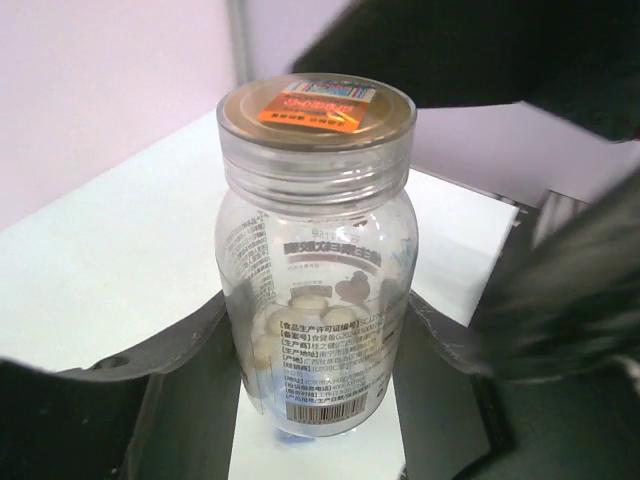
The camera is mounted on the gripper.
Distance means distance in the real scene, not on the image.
- the spot at pixel (75, 135)–the spot at pixel (469, 129) distance: 69.6 cm.
- the spot at pixel (469, 129) z-depth: 70.4 cm.
- farther from viewpoint the spot at pixel (324, 349) vs the spot at pixel (156, 206): The spot at pixel (156, 206).
- estimated depth of the spot at pixel (251, 418): 44.2 cm.
- the spot at pixel (251, 418) / the spot at pixel (324, 349) distance: 38.8 cm.
